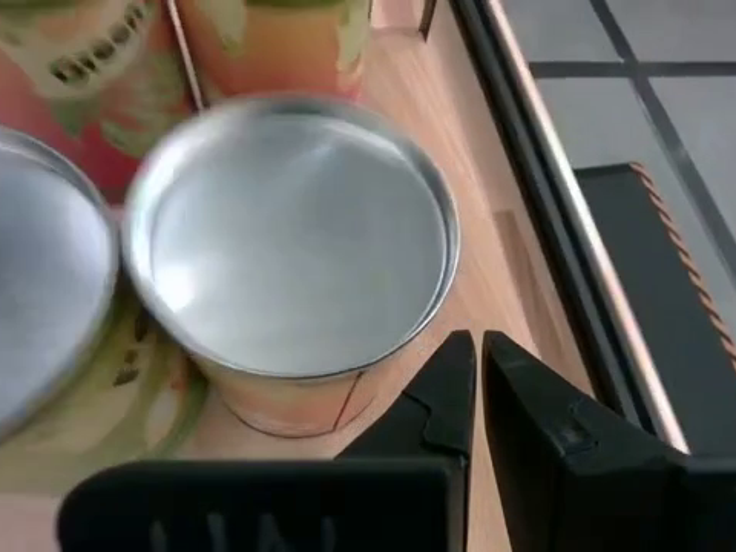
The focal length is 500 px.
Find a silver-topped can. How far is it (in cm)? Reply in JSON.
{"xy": [293, 244], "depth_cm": 10.9}
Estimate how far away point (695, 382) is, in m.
1.232
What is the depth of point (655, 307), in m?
1.305
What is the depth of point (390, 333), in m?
0.105
